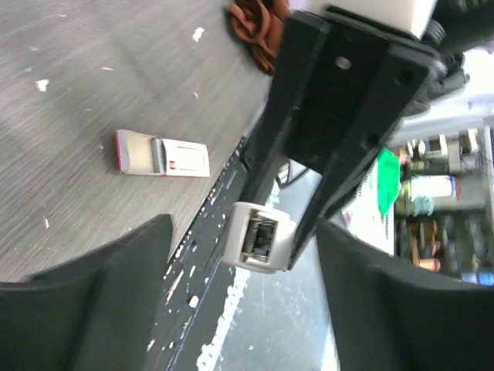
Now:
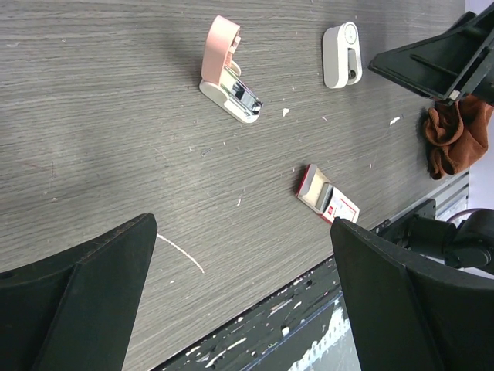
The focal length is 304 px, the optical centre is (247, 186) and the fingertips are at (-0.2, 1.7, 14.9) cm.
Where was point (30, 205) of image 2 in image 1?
out of view
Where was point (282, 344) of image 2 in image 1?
[196, 315]
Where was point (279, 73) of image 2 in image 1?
out of view
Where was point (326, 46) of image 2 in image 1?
out of view
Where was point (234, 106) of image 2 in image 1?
out of view
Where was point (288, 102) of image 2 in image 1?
[39, 71]
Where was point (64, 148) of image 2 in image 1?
out of view
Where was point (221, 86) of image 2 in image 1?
out of view
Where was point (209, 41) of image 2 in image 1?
out of view
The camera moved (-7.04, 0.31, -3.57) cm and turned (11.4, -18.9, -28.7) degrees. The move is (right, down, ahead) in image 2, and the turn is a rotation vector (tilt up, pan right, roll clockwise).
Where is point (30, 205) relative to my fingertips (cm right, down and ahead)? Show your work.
Same point in image 1: out of view, so can't triangulate
Estimated depth ≈ 18.8 cm
Right of the camera ≈ -13.6 cm
Down from the camera ≈ 1.2 cm
Offset = (right, down, depth) - fingertips = (-13.6, 1.2, 18.8) - (-0.2, 1.7, 14.9) = (-13.4, -0.5, 3.9) cm
Between the fingers? no
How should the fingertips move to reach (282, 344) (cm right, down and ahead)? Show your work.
Same point in image 1: (196, 315)
Lens distortion: small
Without the rotation = (196, 315) rotated by (-11.4, 18.9, 28.7) degrees = (218, 366)
Parallax in x = 218 - 282 = -64 px
Pixels from centre = 218 - 247 = -29 px
Depth = (focal length × move right - pixels from centre × move ahead) / parallax = (304 × (-7.04) - (-29) × (-3.57)) / (-64) = (-2140.16 - 103.53) / (-64) = -2243.69 / (-64) = 35.1 cm
Right of the camera = (x - centre x) × depth / focal length = (282 - 247) × 35.1 / 304 = 4.0 cm
Down from the camera = (y - centre y) × depth / focal length = (344 - 186) × 35.1 / 304 = 18.2 cm
Offset = (right, down, depth) - fingertips = (4.0, 18.2, 35.1) - (-0.2, 1.7, 14.9) = (4.2, 16.5, 20.2) cm
Between the fingers? no
